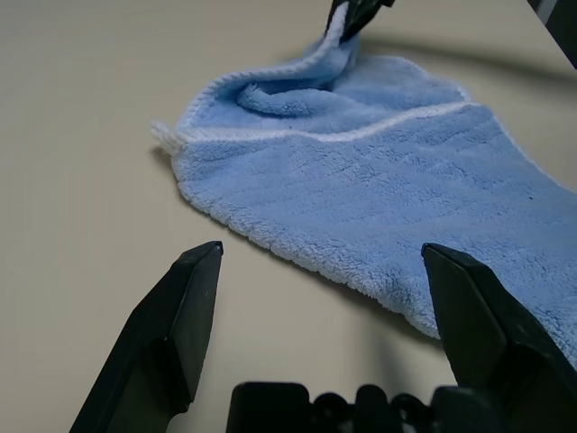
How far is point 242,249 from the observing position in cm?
16.4

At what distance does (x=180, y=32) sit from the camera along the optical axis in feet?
1.195

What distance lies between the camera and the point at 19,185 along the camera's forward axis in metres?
0.193

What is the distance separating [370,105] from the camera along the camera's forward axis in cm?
24.8

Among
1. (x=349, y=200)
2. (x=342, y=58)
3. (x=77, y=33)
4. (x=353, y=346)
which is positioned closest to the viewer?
(x=353, y=346)

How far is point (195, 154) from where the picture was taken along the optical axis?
186 millimetres

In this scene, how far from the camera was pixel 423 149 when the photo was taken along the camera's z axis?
21.6cm

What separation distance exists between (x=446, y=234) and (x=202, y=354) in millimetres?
123

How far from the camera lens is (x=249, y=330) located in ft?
0.444

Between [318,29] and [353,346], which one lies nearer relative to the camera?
[353,346]

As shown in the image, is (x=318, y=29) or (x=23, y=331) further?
(x=318, y=29)

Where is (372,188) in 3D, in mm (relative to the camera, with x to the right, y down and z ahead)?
(45, -17, 190)

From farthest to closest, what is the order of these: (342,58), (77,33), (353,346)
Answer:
(77,33), (342,58), (353,346)

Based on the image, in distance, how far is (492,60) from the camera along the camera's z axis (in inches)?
12.54

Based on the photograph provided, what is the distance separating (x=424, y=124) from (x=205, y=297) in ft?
0.585

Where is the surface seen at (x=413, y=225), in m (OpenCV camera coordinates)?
(0.060, 0.003, 0.170)

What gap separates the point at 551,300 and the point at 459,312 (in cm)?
7.6

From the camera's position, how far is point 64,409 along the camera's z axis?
115mm

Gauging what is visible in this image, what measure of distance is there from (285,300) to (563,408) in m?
0.096

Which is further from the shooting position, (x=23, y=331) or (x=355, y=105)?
(x=355, y=105)

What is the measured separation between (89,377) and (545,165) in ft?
0.823

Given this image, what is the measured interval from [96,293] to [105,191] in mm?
66

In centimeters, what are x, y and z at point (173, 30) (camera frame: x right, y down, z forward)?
(-11.9, -19.7, 36.9)
